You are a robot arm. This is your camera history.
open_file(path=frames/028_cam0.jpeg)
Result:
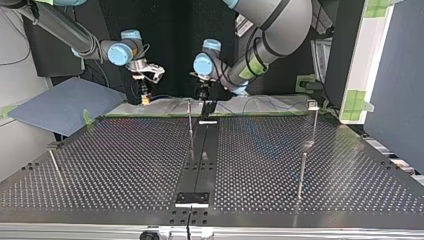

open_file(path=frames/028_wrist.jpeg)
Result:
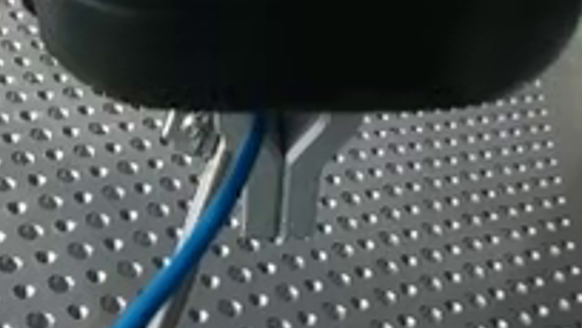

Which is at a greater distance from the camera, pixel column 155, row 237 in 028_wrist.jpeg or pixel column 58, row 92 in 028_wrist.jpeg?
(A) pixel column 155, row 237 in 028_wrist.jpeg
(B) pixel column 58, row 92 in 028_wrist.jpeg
B
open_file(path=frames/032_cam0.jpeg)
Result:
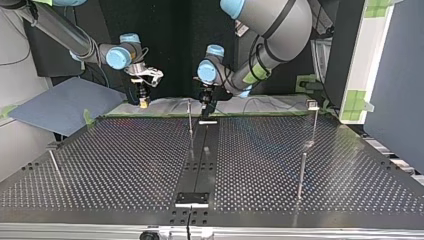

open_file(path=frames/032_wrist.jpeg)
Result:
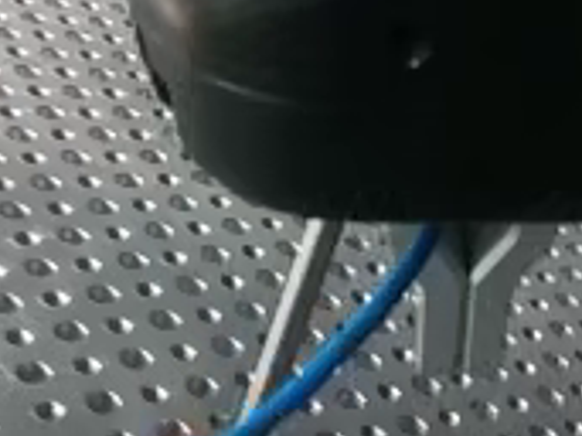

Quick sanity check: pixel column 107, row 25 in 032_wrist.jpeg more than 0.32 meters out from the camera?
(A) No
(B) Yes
B
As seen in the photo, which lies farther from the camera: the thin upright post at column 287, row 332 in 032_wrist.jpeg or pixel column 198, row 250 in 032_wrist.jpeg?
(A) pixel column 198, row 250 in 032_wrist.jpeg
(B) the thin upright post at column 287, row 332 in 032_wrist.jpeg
A
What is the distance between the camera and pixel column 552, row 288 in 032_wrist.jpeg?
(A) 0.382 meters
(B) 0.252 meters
A
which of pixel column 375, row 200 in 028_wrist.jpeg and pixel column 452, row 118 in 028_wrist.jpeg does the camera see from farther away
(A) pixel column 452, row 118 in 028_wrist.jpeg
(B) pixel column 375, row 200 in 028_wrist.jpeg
A
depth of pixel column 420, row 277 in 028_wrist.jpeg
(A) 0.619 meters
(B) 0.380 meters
B
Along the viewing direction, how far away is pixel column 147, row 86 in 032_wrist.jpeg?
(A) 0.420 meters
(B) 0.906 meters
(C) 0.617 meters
A
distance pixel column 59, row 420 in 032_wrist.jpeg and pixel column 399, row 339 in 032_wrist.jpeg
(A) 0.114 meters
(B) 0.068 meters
A
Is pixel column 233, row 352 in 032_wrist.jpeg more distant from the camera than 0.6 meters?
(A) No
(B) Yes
A
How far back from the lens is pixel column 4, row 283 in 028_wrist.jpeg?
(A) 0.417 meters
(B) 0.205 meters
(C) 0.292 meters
C
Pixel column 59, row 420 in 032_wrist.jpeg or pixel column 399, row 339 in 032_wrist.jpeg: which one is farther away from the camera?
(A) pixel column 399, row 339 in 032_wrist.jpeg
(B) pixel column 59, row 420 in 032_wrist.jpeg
A
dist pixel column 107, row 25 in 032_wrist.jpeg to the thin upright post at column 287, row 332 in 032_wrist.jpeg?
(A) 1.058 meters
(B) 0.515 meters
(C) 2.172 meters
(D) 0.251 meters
D
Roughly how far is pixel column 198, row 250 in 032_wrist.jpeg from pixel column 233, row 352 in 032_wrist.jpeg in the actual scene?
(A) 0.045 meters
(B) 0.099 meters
A
